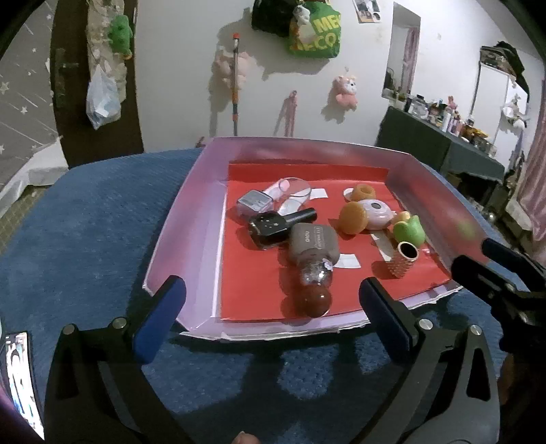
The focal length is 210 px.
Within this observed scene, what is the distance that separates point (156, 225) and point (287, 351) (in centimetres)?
19.4

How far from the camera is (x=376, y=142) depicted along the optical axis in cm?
150.9

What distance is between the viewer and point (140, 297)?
15.2 cm

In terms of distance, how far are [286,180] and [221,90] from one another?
1.22 meters

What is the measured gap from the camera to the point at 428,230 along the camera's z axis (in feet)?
0.81

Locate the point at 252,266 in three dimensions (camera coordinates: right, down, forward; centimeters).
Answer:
(-1.7, 4.5, 19.0)

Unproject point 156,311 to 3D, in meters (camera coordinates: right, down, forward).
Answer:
(-0.048, 0.039, 0.073)

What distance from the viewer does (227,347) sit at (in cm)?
13.2

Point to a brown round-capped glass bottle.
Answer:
(314, 283)

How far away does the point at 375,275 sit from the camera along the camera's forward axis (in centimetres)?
18.9

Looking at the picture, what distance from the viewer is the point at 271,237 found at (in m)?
0.20

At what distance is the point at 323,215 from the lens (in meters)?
0.26

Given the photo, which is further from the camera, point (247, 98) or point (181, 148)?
point (181, 148)

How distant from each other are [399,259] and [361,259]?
0.04m

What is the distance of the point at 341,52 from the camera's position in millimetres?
1027

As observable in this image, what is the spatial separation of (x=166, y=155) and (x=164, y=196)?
0.482 ft

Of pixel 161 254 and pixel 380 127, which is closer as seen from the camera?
pixel 161 254

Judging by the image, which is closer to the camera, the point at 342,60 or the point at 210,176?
the point at 210,176
